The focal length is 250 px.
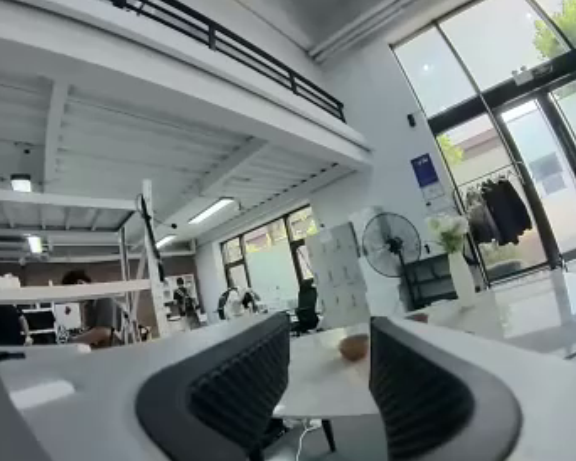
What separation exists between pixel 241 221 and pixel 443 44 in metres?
5.404

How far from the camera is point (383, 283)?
129.08 inches

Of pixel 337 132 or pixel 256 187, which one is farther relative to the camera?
pixel 256 187

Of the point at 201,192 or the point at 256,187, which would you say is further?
the point at 256,187

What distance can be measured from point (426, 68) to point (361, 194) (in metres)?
2.455

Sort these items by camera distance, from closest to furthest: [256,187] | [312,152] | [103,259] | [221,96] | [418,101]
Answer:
[221,96] → [312,152] → [418,101] → [256,187] → [103,259]

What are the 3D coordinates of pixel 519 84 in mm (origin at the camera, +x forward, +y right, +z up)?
(2358, 3263, 2006)

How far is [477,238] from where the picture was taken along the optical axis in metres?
2.795

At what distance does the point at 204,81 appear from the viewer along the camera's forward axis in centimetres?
176.7

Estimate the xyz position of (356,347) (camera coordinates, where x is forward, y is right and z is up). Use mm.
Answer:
(748, 200, -366)

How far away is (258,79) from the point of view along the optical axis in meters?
2.113

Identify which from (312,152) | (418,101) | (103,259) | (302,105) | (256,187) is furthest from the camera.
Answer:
(103,259)

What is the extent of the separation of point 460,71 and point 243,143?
3.523 m

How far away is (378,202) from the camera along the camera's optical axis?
12.380ft

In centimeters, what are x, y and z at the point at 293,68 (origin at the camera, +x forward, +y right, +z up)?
(358.6, 3.2, 257.8)

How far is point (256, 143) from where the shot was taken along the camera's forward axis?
108.47 inches

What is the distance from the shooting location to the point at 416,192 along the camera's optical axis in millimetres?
3350

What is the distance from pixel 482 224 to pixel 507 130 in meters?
1.478

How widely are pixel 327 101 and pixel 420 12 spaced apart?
7.385 ft

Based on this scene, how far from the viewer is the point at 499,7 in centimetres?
231.4

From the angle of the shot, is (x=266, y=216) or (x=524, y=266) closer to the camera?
(x=524, y=266)

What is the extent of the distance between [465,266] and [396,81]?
386.5cm

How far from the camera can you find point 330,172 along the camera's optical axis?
4282 millimetres
